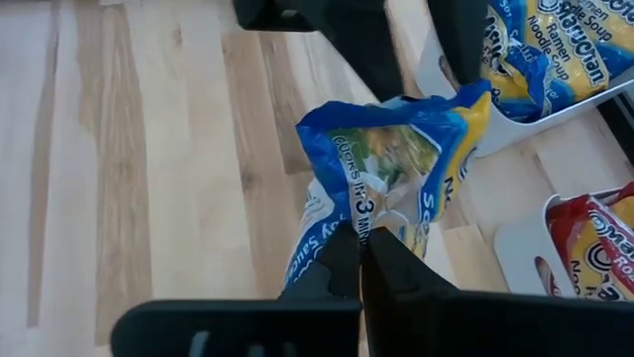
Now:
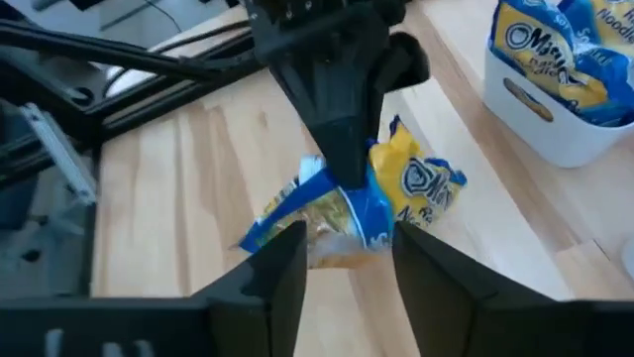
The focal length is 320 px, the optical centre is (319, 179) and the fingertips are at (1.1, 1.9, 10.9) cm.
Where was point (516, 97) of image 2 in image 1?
[446, 77]
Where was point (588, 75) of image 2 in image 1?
[515, 68]
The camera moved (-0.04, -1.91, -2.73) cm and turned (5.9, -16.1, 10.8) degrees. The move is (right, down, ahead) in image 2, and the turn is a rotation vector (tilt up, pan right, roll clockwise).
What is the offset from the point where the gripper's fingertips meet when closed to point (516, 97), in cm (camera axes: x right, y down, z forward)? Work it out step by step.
Same point in image 1: (446, 77)
Lens distortion: small
With the camera's turn undone = (446, 77) rotated by (-5.9, 16.1, -10.8) degrees = (536, 66)
Shift in y = 66 - 97 = -31 px
Pixels from centre = 66 - 179 = -113 px
Depth = (focal length * move down - pixels from centre * move ahead) / shift = (320 * (-1.91) - (-113) * (-2.73)) / (-31) = (-611.2 - 308.49) / (-31) = -919.69 / (-31) = 29.7 cm
Right of the camera ~ 18.5 cm
Down from the camera ~ -7.7 cm
Offset = (right, down, depth) - fingertips = (18.5, -7.7, 29.7) - (1.1, 1.9, 10.9) = (17.4, -9.6, 18.8) cm
Would closing now pinch that exact spot? no
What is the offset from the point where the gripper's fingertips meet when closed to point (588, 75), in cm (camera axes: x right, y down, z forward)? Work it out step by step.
Same point in image 1: (515, 68)
Lens distortion: small
With the camera's turn undone = (515, 68) rotated by (-5.9, 16.1, -10.8) degrees = (626, 31)
Shift in y = 31 - 75 = -44 px
Pixels from centre = 31 - 179 = -148 px
Depth = (focal length * move down - pixels from centre * move ahead) / shift = (320 * (-1.91) - (-148) * (-2.73)) / (-44) = (-611.2 - 404.04) / (-44) = -1015.24 / (-44) = 23.1 cm
Right of the camera ~ 19.7 cm
Down from the camera ~ -7.6 cm
Offset = (right, down, depth) - fingertips = (19.7, -7.6, 23.1) - (1.1, 1.9, 10.9) = (18.6, -9.5, 12.2) cm
Would closing now pinch that exact spot? no
